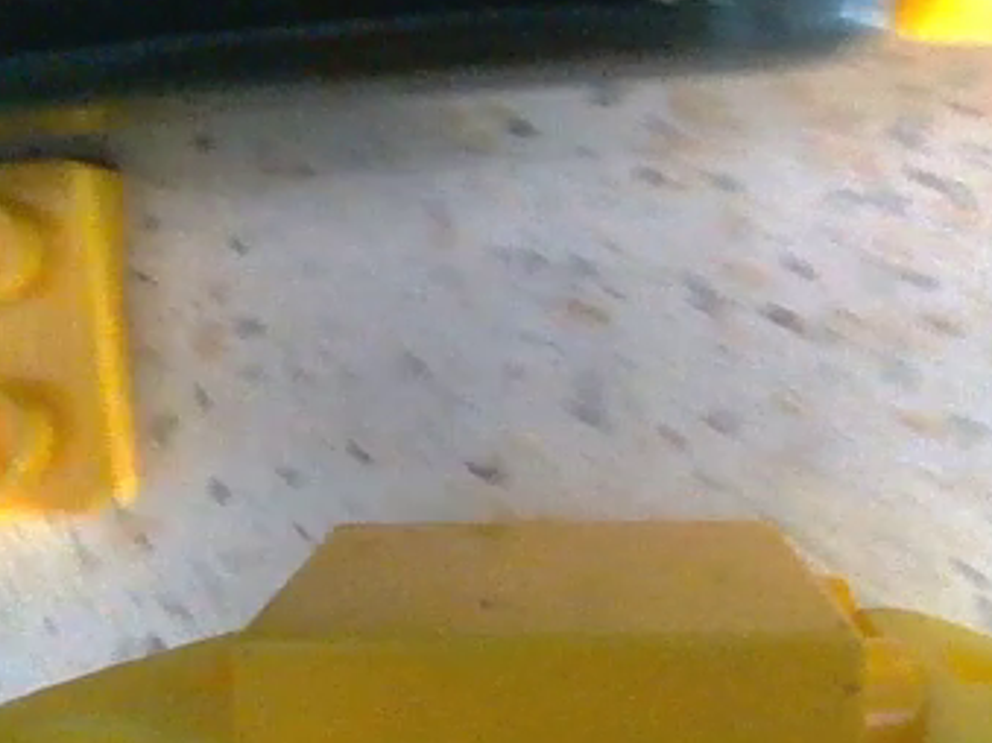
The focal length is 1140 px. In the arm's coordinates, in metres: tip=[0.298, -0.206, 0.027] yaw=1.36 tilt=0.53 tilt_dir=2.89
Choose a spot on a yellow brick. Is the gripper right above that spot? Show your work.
Yellow brick: at (539, 659)
Spot straight below the gripper: (582, 680)
Offset right in the picture ≈ -0.002 m
Offset up in the picture ≈ 0.010 m
Picture right, in the arm's axes = (cos(yaw), sin(yaw)) = (cos(1.36), sin(1.36)) = (0.209, 0.978)
Picture up, in the arm's axes = (-sin(yaw), cos(yaw)) = (-0.978, 0.209)
Move = offset right * picture right + offset up * picture up = -0.002 * (0.209, 0.978) + 0.010 * (-0.978, 0.209) = (-0.010, 0.000) m
Goal = tip + move = (0.298, -0.206) + (-0.010, 0.000) = (0.288, -0.206) m
Distance to move = sqrt((-0.010)^2 + 0.000^2) = 0.010 m
Lined up (within 0.02 m)? 0.010 < 0.02, so yes
